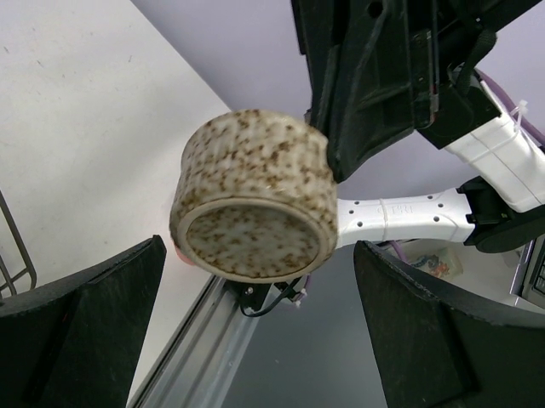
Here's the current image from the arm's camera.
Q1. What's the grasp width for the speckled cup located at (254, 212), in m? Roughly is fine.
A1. Around 0.06 meters, I'd say.

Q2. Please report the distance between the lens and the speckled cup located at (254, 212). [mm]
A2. Maybe 114 millimeters.

